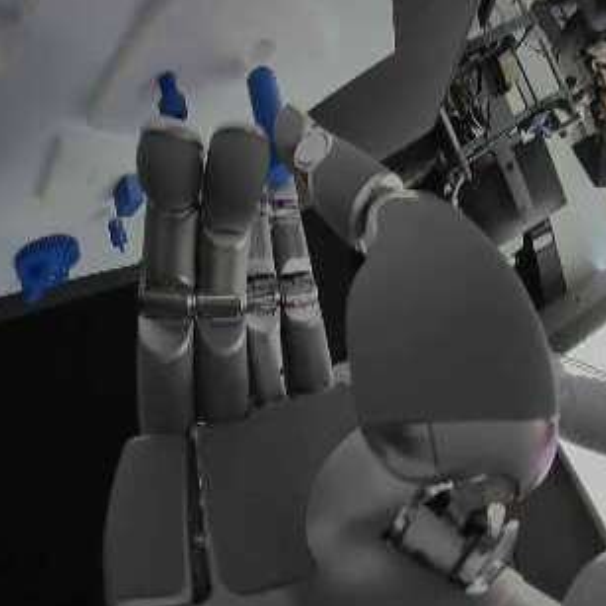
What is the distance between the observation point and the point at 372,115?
0.953ft

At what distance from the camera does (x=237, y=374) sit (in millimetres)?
92

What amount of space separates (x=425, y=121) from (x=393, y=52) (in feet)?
1.02

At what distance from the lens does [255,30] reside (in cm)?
10.1

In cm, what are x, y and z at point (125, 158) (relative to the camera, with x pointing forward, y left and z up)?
(13.9, 11.7, 6.7)

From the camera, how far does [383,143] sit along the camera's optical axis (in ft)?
1.43

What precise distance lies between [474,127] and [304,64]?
1836 mm

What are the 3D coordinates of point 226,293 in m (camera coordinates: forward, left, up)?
(0.087, 0.025, 0.002)

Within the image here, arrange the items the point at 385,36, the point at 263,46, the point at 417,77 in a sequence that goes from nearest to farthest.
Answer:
the point at 263,46 → the point at 385,36 → the point at 417,77

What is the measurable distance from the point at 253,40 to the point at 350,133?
0.24m

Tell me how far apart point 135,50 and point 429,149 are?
1.36m

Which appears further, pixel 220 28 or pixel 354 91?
pixel 354 91

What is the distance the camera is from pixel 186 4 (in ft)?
0.24

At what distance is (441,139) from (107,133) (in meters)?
1.34

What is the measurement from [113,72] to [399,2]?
176 millimetres

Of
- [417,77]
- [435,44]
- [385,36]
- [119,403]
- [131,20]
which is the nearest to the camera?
[131,20]

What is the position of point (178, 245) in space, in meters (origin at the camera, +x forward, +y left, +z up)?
(0.076, 0.038, 0.013)

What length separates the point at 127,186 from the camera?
0.491 feet

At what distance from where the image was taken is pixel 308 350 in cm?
11.1

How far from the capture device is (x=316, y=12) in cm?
10.5

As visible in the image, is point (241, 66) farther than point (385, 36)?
No

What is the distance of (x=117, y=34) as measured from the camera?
68 millimetres
